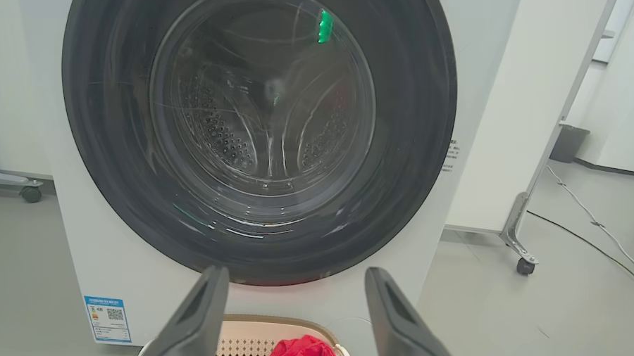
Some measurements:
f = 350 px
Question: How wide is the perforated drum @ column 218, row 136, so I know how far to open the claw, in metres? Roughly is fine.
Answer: roughly 0.28 metres

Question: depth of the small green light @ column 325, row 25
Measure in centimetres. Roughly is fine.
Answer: Its depth is about 39 centimetres.

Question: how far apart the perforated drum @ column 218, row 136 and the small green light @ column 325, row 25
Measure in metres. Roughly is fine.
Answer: Close to 0.20 metres.

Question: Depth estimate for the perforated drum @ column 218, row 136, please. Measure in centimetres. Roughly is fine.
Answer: Around 49 centimetres.

